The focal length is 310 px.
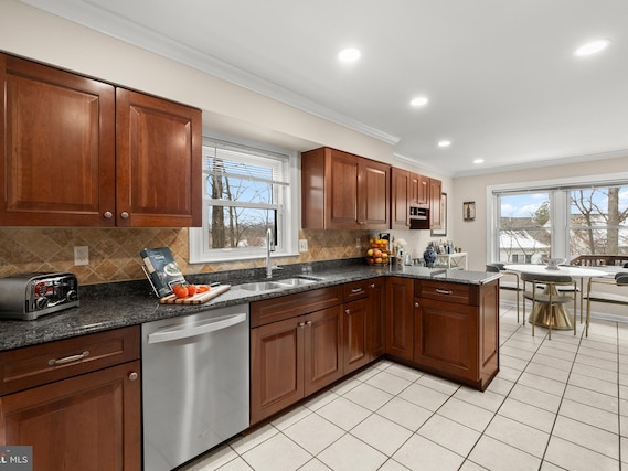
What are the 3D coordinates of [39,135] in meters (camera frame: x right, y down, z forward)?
(-1.36, -0.50, 1.52)

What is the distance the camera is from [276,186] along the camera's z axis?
3109 millimetres

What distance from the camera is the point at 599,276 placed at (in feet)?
12.5

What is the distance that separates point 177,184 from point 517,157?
16.5ft

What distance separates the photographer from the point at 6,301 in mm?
1386

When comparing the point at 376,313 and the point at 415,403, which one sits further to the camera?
the point at 376,313

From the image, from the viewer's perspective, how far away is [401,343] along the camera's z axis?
3.06 m

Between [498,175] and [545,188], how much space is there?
0.74 m

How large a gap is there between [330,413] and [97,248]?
1969 mm

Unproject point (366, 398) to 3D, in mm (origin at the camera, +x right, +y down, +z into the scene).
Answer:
(423, 1309, 2517)

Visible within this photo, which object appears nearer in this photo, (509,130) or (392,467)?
(392,467)

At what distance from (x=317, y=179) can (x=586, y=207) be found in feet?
14.9

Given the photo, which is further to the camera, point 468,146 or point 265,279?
point 468,146

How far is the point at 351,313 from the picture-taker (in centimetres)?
277

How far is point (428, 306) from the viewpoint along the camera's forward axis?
285cm

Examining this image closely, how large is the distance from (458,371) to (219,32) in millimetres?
3093

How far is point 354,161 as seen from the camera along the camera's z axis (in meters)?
3.29

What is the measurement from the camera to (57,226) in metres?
1.57

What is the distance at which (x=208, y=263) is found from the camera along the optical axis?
97.7 inches

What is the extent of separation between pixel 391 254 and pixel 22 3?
3.71 metres

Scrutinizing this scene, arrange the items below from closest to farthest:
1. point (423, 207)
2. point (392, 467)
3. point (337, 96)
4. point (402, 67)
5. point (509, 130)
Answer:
point (392, 467) < point (402, 67) < point (337, 96) < point (509, 130) < point (423, 207)

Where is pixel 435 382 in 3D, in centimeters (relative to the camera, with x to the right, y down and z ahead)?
(107, 130, 279)

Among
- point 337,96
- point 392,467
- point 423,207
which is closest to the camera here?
point 392,467
